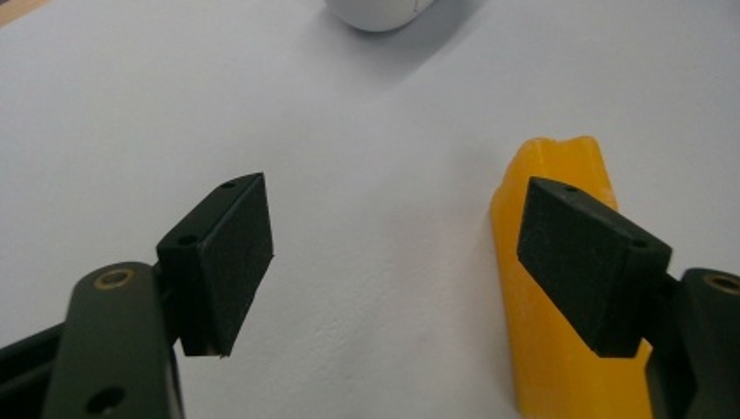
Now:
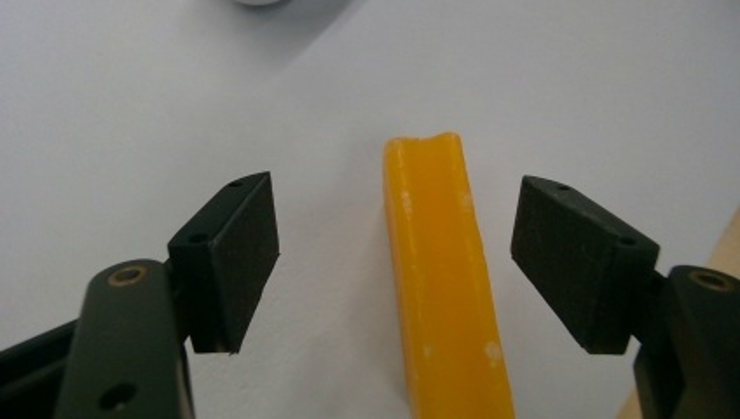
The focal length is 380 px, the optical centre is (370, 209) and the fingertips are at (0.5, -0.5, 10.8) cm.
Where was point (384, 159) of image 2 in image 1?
[519, 158]
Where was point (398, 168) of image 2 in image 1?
[539, 164]
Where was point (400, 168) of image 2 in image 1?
[540, 164]
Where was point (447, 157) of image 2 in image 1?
[586, 157]
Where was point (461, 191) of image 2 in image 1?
[602, 187]
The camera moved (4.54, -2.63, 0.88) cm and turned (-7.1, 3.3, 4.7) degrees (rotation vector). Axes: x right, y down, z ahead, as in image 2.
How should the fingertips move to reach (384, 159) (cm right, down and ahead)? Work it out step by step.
In image 1: (519, 158)
Lens distortion: small
Without the rotation = (519, 158) rotated by (7.1, -3.3, -4.7) degrees = (491, 99)
Parallax in x = 491 - 384 = 107 px
Pixels from centre = 491 - 370 = 121 px
Depth = (focal length · move right - pixels from centre · move ahead) / parallax = (380 · 4.54 - 121 · 0.88) / 107 = (1725.2 - 106.48) / 107 = 1618.72 / 107 = 15.1 cm
Right of the camera = (x - centre x) · depth / focal length = (384 - 370) · 15.1 / 380 = 0.6 cm
Down from the camera = (y - centre y) · depth / focal length = (159 - 209) · 15.1 / 380 = -2.0 cm
Offset = (right, down, depth) - fingertips = (0.6, -2.0, 15.1) - (0.5, -0.5, 10.8) = (0.1, -1.5, 4.3) cm
Is that point where the fingertips would close? no
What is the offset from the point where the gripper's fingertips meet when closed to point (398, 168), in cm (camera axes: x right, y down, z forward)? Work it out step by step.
In image 1: (539, 164)
Lens distortion: small
Without the rotation = (539, 164) rotated by (7.1, -3.3, -4.7) degrees = (511, 104)
Parallax in x = 511 - 398 = 113 px
Pixels from centre = 511 - 370 = 141 px
Depth = (focal length · move right - pixels from centre · move ahead) / parallax = (380 · 4.54 - 141 · 0.88) / 113 = (1725.2 - 124.08) / 113 = 1601.12 / 113 = 14.2 cm
Right of the camera = (x - centre x) · depth / focal length = (398 - 370) · 14.2 / 380 = 1.0 cm
Down from the camera = (y - centre y) · depth / focal length = (168 - 209) · 14.2 / 380 = -1.5 cm
Offset = (right, down, depth) - fingertips = (1.0, -1.5, 14.2) - (0.5, -0.5, 10.8) = (0.5, -1.0, 3.4) cm
Is that point where the fingertips would close? no
